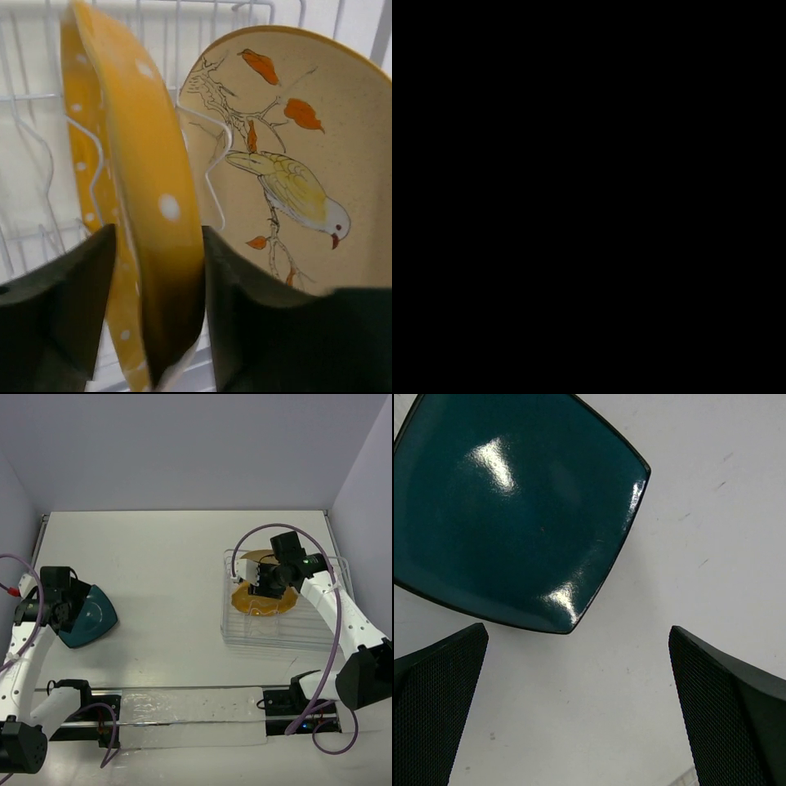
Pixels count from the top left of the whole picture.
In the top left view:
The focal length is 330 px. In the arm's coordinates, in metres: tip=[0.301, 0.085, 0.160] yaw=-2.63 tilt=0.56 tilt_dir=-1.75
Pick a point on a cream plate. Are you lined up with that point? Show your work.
Cream plate: at (311, 159)
Where the gripper would land: (156, 231)
Offset right in the image ≈ 0.096 m
Offset up in the image ≈ 0.017 m
Image right, in the arm's axes = (cos(yaw), sin(yaw)) = (cos(-2.63), sin(-2.63)) = (-0.872, -0.490)
Image up, in the arm's axes = (-sin(yaw), cos(yaw)) = (0.490, -0.872)
Move = offset right * image right + offset up * image up = 0.096 * (-0.872, -0.490) + 0.017 * (0.490, -0.872) = (-0.075, -0.062) m
Target = tip + move = (0.301, 0.085) + (-0.075, -0.062) = (0.226, 0.023) m
Length of the move = sqrt((-0.075)^2 + (-0.062)^2) = 0.097 m
Lined up (within 0.02 m)? 0.097 >= 0.02, so no
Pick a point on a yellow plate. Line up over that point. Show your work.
Yellow plate: at (138, 118)
Where the gripper would land: (156, 231)
Offset right in the image ≈ -0.009 m
Offset up in the image ≈ 0.054 m
Image right, in the arm's axes = (cos(yaw), sin(yaw)) = (cos(-2.63), sin(-2.63)) = (-0.872, -0.490)
Image up, in the arm's axes = (-sin(yaw), cos(yaw)) = (0.490, -0.872)
Move = offset right * image right + offset up * image up = -0.009 * (-0.872, -0.490) + 0.054 * (0.490, -0.872) = (0.034, -0.043) m
Target = tip + move = (0.301, 0.085) + (0.034, -0.043) = (0.335, 0.042) m
Length of the move = sqrt(0.034^2 + (-0.043)^2) = 0.055 m
Lined up to begin with (within 0.02 m)? 0.055 >= 0.02, so no
